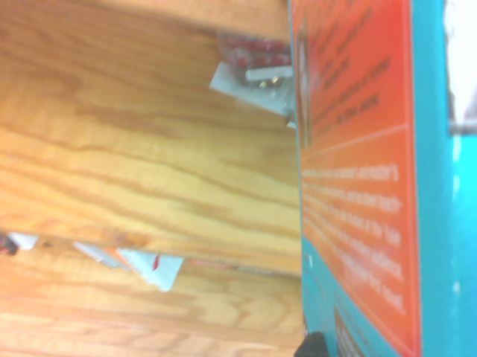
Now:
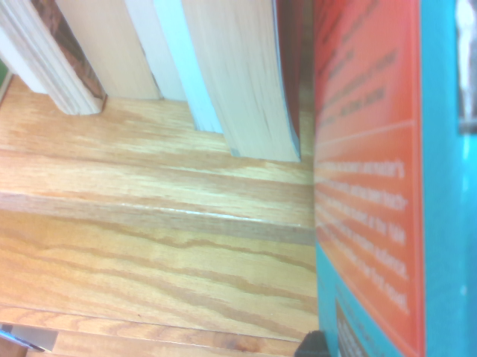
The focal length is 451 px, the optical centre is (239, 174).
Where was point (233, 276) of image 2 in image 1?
[128, 179]
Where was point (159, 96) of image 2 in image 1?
out of view
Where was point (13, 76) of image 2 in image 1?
out of view
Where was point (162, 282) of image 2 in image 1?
[53, 179]
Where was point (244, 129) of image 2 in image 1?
out of view
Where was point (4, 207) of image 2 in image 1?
out of view
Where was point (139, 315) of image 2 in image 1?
[26, 208]
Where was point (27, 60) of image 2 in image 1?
out of view
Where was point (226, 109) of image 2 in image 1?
out of view
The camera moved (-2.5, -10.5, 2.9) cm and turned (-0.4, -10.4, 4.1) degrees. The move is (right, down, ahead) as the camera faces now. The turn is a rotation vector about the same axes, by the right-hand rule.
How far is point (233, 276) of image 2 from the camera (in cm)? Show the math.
Match in image 1: (128, 179)
Lens distortion: small
With the camera's turn undone = (128, 179) rotated by (0.4, 10.4, -4.1) degrees = (212, 181)
Shift in y = 181 - 276 = -95 px
Pixels from centre = 181 - 174 = 7 px
Depth = (focal length * move down - pixels from centre * move ahead) / shift = (451 * (-10.5) - 7 * 2.9) / (-95) = (-4735.5 - 20.3) / (-95) = -4755.8 / (-95) = 50.1 cm
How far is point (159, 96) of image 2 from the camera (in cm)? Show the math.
Match in image 1: out of view, so can't triangulate
Depth: about 19.8 cm
